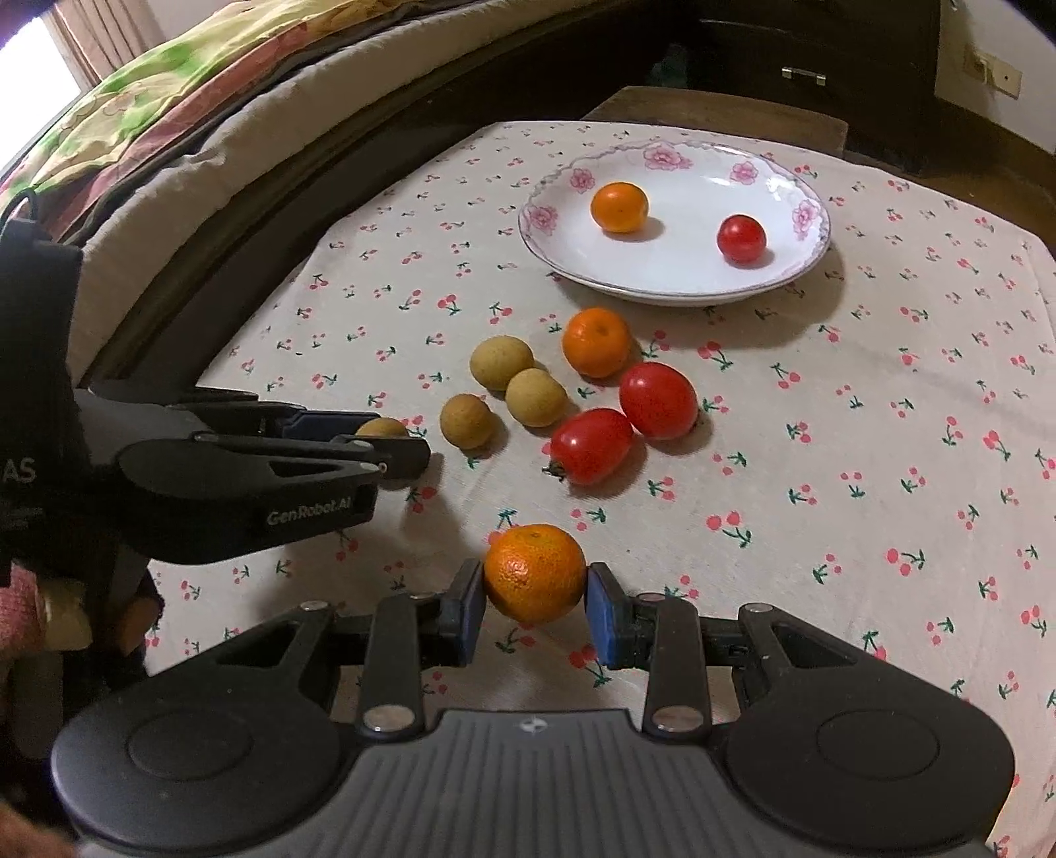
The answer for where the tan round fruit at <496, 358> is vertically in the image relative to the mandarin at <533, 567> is up.
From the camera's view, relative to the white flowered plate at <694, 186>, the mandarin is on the left.
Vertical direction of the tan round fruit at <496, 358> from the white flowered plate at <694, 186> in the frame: down
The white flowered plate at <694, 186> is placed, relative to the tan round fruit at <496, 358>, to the right in this shot.
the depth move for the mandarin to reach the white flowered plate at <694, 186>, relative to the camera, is farther
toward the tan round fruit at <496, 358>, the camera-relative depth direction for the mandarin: farther
